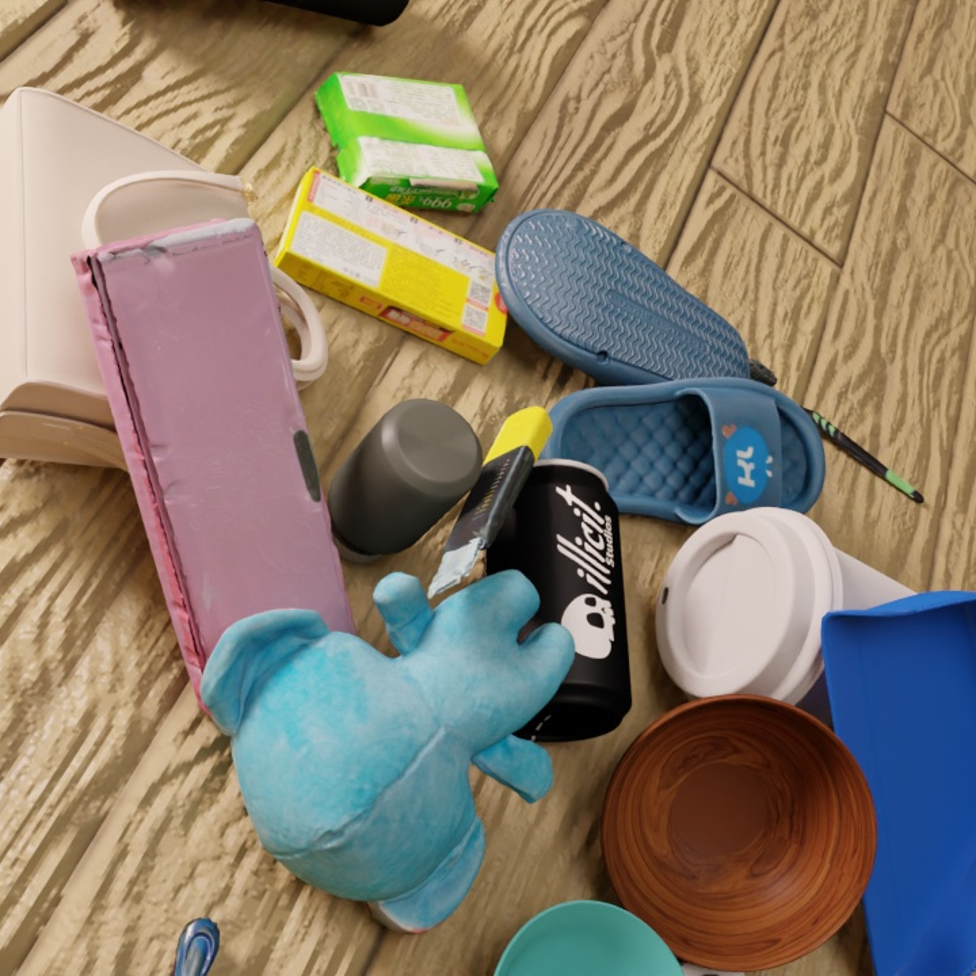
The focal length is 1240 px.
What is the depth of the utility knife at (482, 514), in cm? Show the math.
Edges: (535, 406), (434, 598)
True size across the line of sight ≈ 11.5 cm
Size in pixels = √((535 − 434)² + (598 − 406)²) = 217 px
Depth = focal length × true size ÷ size in pixels = 1240 × 11.5 ÷ 217 = 65.7 cm
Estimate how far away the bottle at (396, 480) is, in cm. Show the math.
Edges: (339, 550), (467, 421)
True size across the line of sight ≈ 9.8 cm
Size in pixels = √((467 − 339)² + (550 − 421)²) = 182 px
Depth = focal length × true size ÷ size in pixels = 1240 × 9.8 ÷ 182 = 66.8 cm
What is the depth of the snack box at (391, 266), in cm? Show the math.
Edges: (289, 216), (508, 319)
True size across the line of sight ≈ 15.5 cm
Size in pixels = √((508 − 289)² + (319 − 216)²) = 242 px
Depth = focal length × true size ÷ size in pixels = 1240 × 15.5 ÷ 242 = 79.4 cm
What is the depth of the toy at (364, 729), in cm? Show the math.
Edges: (201, 678), (567, 675)
True size across the line of sight ≈ 18.1 cm
Size in pixels = √((567 − 201)² + (678 − 675)²) = 366 px
Depth = focal length × true size ÷ size in pixels = 1240 × 18.1 ÷ 366 = 61.3 cm
